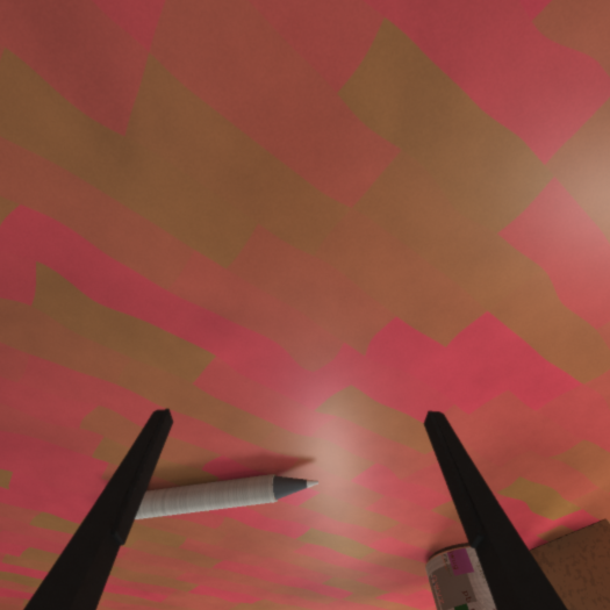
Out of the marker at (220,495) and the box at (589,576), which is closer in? That would be the marker.
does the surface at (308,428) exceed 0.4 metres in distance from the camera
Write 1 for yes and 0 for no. 0
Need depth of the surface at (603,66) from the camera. Depth: 10 centimetres.
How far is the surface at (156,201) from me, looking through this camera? The surface at (156,201) sits about 11 centimetres away.
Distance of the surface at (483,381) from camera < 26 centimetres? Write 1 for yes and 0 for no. 1
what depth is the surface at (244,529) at Its depth is about 25 centimetres.
